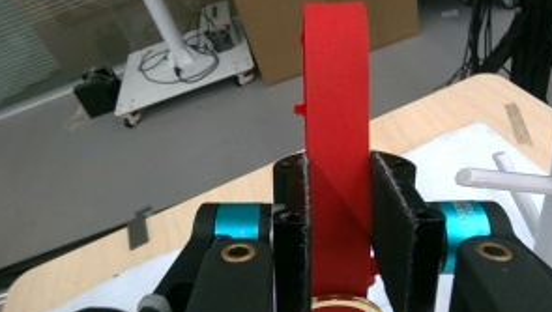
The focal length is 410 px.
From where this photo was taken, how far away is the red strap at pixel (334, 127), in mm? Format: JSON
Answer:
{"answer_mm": 102}
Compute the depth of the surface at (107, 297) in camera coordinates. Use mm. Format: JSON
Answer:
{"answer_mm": 367}
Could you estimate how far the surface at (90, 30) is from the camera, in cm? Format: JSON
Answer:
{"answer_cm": 222.1}
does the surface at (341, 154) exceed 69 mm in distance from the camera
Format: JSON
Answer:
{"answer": true}
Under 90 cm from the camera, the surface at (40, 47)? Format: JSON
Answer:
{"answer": false}
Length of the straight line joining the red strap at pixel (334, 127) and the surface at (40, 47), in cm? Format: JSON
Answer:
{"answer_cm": 252.0}
